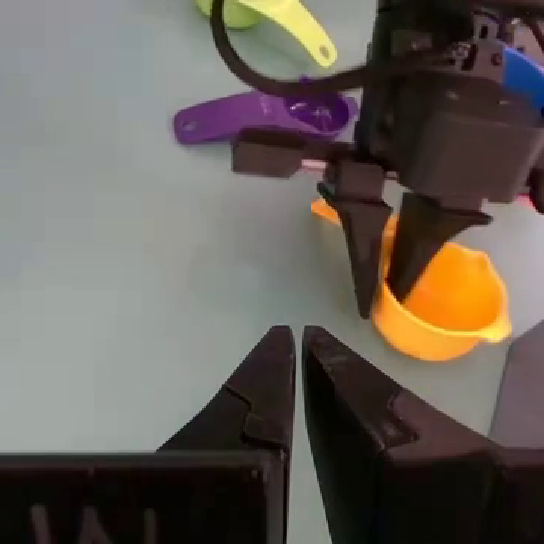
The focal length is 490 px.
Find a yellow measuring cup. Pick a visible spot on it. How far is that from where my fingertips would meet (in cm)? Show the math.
Where the fingertips would meet: pixel (307, 352), depth: about 10.9 cm
Yellow measuring cup: pixel (449, 316), depth: about 29.9 cm
Forward = object depth - fingertip depth = 29.9 - 10.9 = 19.0 cm
Right of the fingertips: about 10.5 cm
Down from the fingertips: about 1.1 cm
Straight-line distance = sqrt(forward^2 + right^2 + down^2) = sqrt(19.0^2 + 10.5^2 + 1.1^2) = 21.7 cm
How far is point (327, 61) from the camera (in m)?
0.389
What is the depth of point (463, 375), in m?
0.299
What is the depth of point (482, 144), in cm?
18.8
